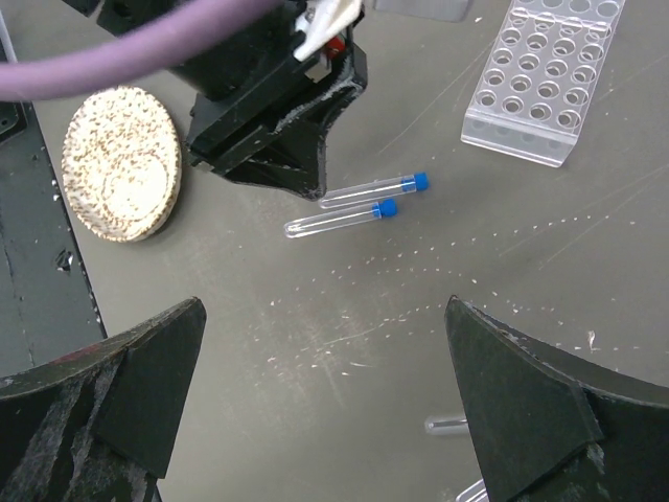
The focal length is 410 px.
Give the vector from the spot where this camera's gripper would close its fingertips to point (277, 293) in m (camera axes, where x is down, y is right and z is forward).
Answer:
(0.009, -0.040, 0.164)

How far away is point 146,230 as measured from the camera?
329 mm

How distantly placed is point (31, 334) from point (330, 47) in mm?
343

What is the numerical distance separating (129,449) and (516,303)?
0.253 metres

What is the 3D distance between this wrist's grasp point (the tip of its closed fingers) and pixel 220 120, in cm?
10.0

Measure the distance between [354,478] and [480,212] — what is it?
0.204 meters

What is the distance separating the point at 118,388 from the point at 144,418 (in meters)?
0.017

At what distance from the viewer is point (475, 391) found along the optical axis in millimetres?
120

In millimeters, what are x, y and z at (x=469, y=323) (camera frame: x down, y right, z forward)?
(21, 42, 126)

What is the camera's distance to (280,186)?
25.9cm

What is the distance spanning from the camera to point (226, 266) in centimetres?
32.8

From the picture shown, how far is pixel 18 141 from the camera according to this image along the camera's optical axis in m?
0.406

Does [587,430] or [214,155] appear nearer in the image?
[587,430]

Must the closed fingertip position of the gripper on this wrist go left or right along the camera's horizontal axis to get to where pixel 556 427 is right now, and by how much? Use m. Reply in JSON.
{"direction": "right", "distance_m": 0.046}

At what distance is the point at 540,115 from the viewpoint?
279 mm

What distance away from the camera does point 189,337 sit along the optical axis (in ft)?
0.441

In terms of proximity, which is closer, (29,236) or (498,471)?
(498,471)

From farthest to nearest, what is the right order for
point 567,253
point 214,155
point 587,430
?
point 567,253 → point 214,155 → point 587,430

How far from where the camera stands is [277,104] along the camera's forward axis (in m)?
0.186

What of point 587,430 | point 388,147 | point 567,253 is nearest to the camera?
point 587,430

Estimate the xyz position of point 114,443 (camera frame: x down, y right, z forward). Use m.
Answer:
(0.041, -0.048, 0.088)

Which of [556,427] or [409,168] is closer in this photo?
[556,427]

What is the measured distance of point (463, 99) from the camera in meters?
0.329

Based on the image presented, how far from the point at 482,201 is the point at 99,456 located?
0.929 feet

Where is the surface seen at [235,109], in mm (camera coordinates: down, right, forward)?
(-63, -43, 178)

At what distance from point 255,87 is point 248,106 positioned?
1.1 cm

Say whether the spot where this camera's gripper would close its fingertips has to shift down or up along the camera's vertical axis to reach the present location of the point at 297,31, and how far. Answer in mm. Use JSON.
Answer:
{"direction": "up", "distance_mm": 107}
